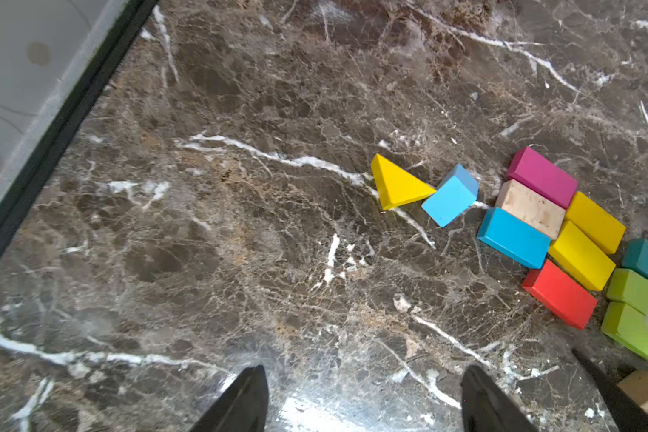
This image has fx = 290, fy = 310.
Along the viewing direction, how far away is the building blocks? Give it in inches. Format: JSON
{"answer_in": 10.3}

Work out how much the end effector should move sideways and vertically to point at the yellow wedge. Give it in inches. Format: JSON Count right and down as positive.
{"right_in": 1.2, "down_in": -0.4}

left or right of the gripper, the building blocks? Format: JSON
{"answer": "right"}

From the tips of the fingers, how far forward along the approach axis is the yellow wedge? Give it in inches. Format: JSON
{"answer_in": 6.2}

